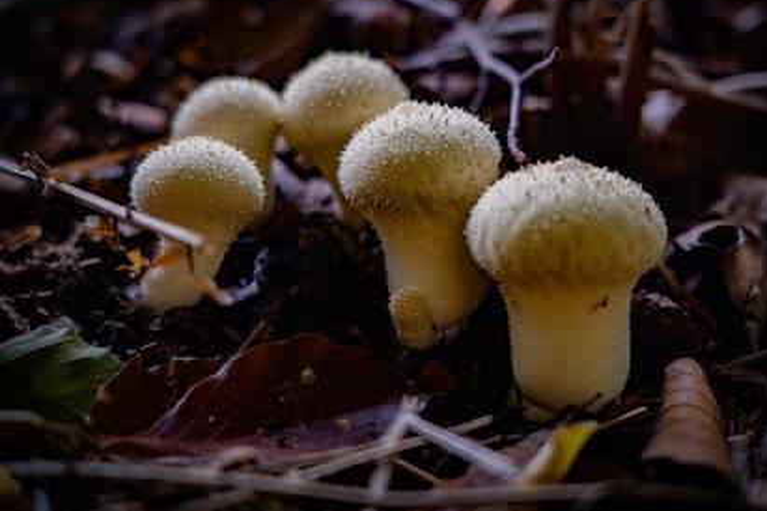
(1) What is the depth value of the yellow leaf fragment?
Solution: 0.236 meters
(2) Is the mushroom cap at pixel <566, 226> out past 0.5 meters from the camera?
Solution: No
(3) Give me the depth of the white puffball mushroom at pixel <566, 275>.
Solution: 0.249 meters
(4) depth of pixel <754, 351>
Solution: 0.306 meters
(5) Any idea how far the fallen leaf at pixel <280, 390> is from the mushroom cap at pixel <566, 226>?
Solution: 0.075 meters
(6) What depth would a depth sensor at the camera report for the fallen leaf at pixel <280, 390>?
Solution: 0.267 meters
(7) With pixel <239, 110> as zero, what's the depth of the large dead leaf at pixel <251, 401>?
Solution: -0.055 meters
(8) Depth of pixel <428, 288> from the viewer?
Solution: 0.286 meters
